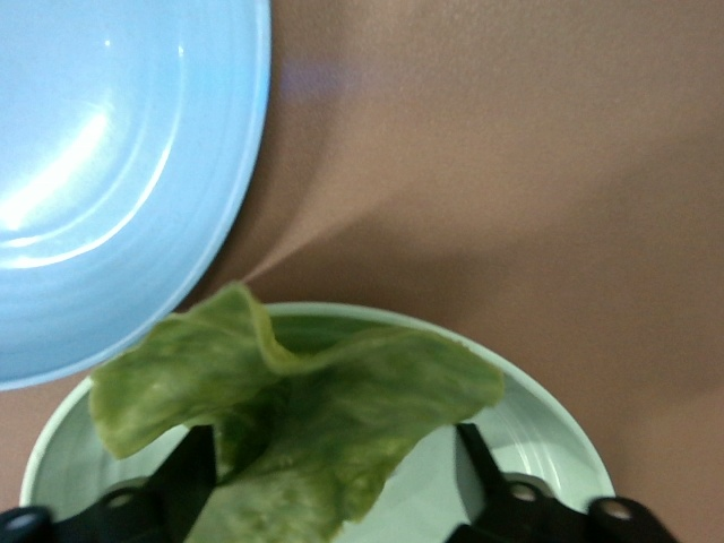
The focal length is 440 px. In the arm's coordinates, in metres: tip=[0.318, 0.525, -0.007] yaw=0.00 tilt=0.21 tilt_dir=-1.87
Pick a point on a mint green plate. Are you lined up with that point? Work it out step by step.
Mint green plate: at (532, 436)
Going straight down, the gripper lands at: (335, 432)
Gap right in the image ~ 0.064 m
Gap up in the image ~ 0.017 m
Image right, in the arm's axes = (cos(yaw), sin(yaw)) = (cos(0.00), sin(0.00)) = (1.000, 0.000)
Image up, in the arm's axes = (-sin(yaw), cos(yaw)) = (0.000, 1.000)
Move = gap right * image right + gap up * image up = 0.064 * (1.000, 0.000) + 0.017 * (0.000, 1.000) = (0.064, 0.017) m
Target = tip + move = (0.318, 0.525) + (0.064, 0.017) = (0.382, 0.542) m
Distance to move = sqrt(0.064**2 + 0.017**2) = 0.066 m
Lined up (within 0.02 m)? 0.066 >= 0.02, so no
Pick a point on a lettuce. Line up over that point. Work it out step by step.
Lettuce: at (296, 424)
Going straight down, the gripper lands at: (335, 432)
Gap right in the image ~ -0.007 m
Gap up in the image ~ 0.027 m
Image right, in the arm's axes = (cos(yaw), sin(yaw)) = (cos(0.00), sin(0.00)) = (1.000, 0.000)
Image up, in the arm's axes = (-sin(yaw), cos(yaw)) = (0.000, 1.000)
Move = gap right * image right + gap up * image up = -0.007 * (1.000, 0.000) + 0.027 * (0.000, 1.000) = (-0.007, 0.027) m
Target = tip + move = (0.318, 0.525) + (-0.007, 0.027) = (0.311, 0.552) m
Distance to move = sqrt((-0.007)**2 + 0.027**2) = 0.028 m
Lined up to begin with (within 0.02 m)? 0.028 >= 0.02, so no
